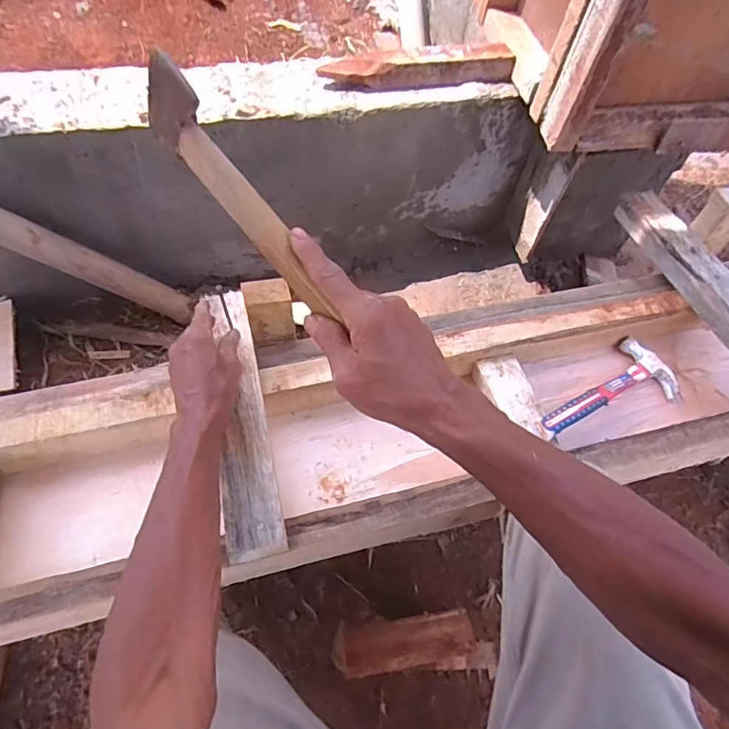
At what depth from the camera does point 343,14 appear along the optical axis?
155.0 centimetres

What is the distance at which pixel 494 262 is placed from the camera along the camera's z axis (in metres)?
1.11

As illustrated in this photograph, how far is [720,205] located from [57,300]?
1.11 m

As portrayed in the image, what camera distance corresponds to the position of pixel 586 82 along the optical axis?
685 millimetres

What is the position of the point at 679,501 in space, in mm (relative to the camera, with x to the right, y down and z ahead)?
(559, 243, 906)

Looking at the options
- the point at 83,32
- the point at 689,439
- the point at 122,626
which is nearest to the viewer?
the point at 122,626

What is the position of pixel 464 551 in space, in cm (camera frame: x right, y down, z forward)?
(16.4, 30.6, 83.8)

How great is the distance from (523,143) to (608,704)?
34.21 inches

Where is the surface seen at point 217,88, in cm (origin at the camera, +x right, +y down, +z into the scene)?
(-22.5, -42.3, 78.3)

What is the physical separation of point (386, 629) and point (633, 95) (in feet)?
2.90

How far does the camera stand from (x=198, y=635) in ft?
1.09

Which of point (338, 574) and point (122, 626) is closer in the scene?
point (122, 626)

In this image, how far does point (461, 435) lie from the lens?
0.33 metres

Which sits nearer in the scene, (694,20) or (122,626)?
(122,626)

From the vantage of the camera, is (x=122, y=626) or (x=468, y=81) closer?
(x=122, y=626)

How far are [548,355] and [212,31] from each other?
1.24m

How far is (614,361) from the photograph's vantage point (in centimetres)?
74.9

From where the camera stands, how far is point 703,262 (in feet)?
2.39

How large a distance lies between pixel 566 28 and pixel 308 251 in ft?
1.96

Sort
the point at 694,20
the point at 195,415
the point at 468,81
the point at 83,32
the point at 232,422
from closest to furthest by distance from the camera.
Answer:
the point at 195,415, the point at 232,422, the point at 694,20, the point at 468,81, the point at 83,32

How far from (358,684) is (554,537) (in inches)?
21.28

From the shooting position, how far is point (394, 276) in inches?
44.12

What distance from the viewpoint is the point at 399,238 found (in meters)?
1.06
